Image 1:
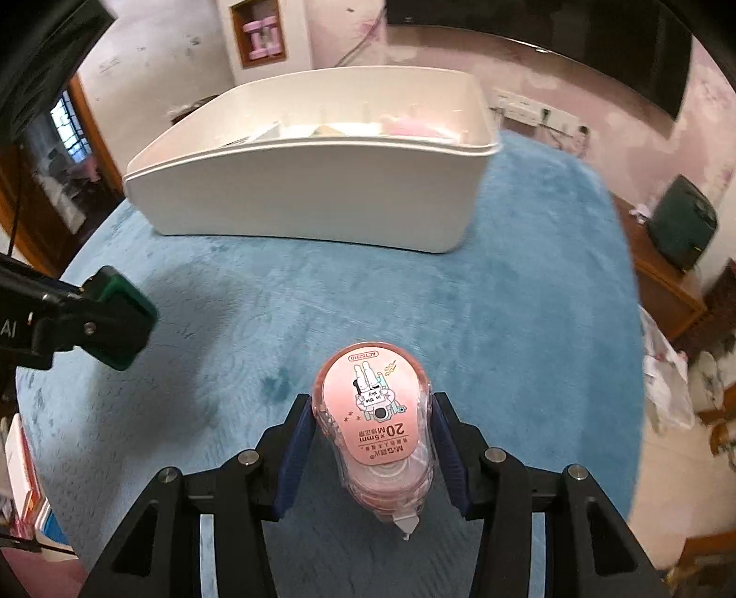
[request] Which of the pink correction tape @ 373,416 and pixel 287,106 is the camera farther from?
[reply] pixel 287,106
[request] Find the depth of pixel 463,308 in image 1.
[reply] 0.160 m
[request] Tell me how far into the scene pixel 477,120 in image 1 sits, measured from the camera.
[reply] 0.202 m
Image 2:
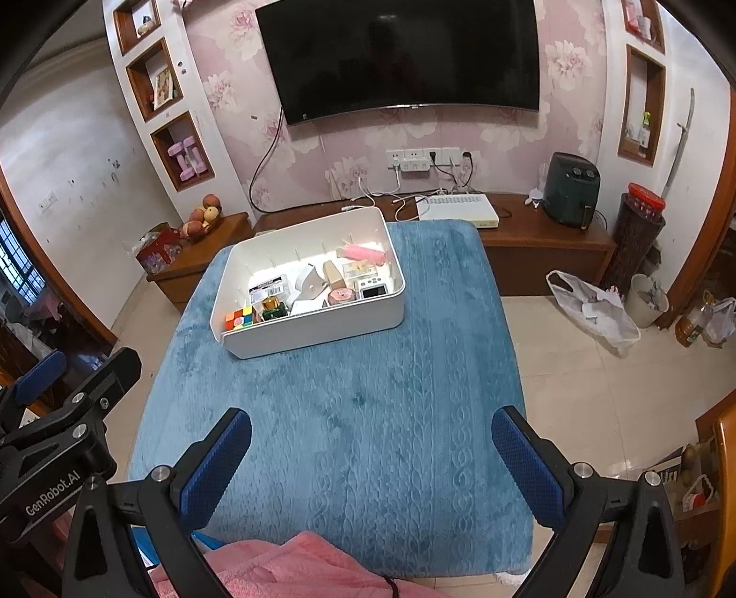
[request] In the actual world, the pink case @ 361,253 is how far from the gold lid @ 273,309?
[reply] 0.197 m
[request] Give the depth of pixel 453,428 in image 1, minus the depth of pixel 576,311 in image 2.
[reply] -0.999 m
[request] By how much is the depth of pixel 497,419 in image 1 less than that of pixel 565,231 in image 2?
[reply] 0.882 m
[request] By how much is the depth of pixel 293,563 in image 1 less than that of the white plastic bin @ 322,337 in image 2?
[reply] 0.353 m
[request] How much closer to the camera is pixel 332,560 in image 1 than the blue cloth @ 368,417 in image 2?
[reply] 0.271 m
